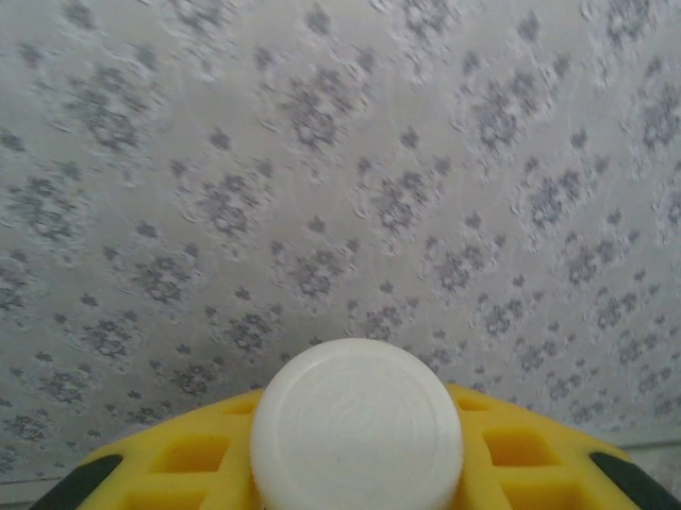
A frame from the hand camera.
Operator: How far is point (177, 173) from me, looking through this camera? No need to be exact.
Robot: ~10 in.
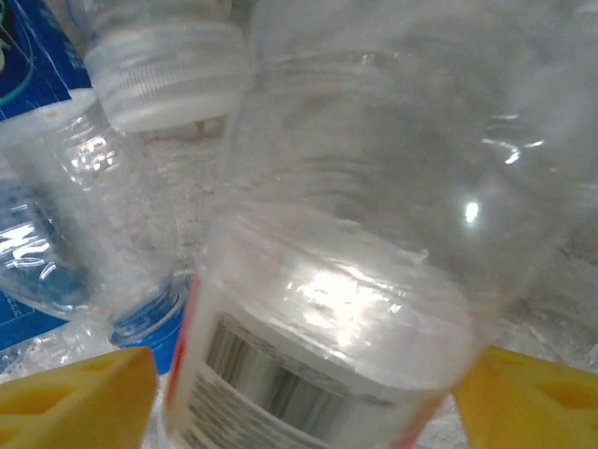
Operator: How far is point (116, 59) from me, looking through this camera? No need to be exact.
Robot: ~3 in.
